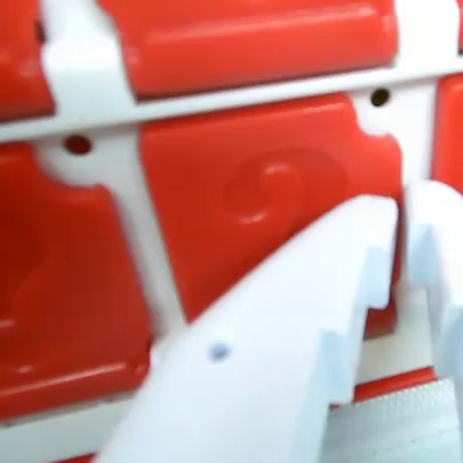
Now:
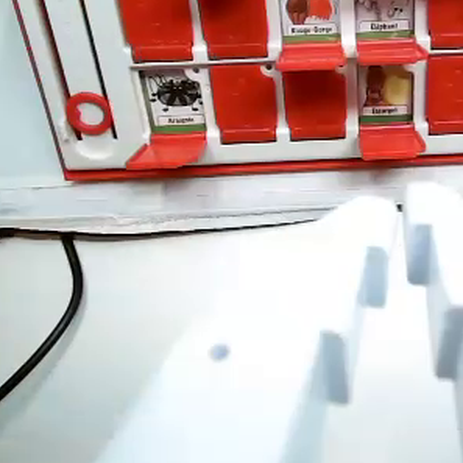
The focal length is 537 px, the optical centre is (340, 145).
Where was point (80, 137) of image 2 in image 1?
out of view
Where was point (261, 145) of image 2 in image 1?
out of view
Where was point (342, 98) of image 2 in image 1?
out of view
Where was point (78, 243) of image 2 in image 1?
out of view
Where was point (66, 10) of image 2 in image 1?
out of view
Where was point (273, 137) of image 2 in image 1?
out of view
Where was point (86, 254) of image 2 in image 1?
out of view
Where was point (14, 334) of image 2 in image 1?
out of view
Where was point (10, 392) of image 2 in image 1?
out of view
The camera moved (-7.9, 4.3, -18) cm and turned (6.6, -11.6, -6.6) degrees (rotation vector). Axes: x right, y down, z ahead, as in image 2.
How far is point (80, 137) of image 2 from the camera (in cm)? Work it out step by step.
Match in image 1: out of view, so can't triangulate
Estimated depth ~ 24.9 cm
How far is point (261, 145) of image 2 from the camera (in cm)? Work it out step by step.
Match in image 1: out of view, so can't triangulate
Estimated depth ~ 25.0 cm
